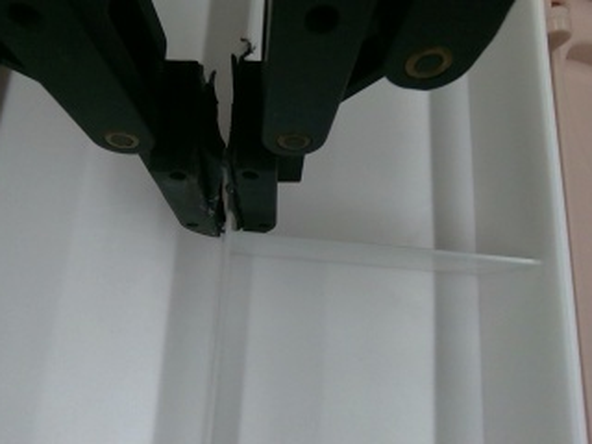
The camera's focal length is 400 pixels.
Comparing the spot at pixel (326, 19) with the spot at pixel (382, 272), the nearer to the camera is the spot at pixel (326, 19).
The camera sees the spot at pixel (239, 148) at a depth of 8.0 cm.
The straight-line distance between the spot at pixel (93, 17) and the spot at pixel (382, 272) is 12.8 cm.
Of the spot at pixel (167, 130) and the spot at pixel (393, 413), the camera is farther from the spot at pixel (393, 413).
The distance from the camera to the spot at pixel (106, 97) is 6.0 cm.
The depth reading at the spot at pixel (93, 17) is 5.0 cm.
